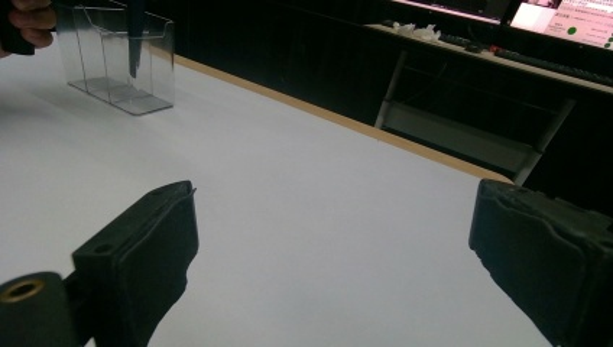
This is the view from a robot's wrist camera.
[request] Report the depth value at the point at (x=295, y=206). Measure in feet. No need to be exact. Write numbers in words.
[reply] one foot
[request] Report the depth value at the point at (x=363, y=68). Measure in feet. No need to be exact. Write numbers in words.
[reply] five feet
[request] Report the depth value at the point at (x=515, y=171). Measure in feet. No need to be exact. Write numbers in words.
[reply] five feet
[request] Report the depth value at the point at (x=464, y=103). Measure in feet. No need to be exact. Write numbers in words.
[reply] five feet
[request] Report the depth value at the point at (x=346, y=32). Measure in feet. No need to be exact. Write numbers in words.
[reply] four feet
[request] Report the depth value at the point at (x=279, y=68). Measure in feet. No need to be exact. Write numbers in words.
[reply] five feet
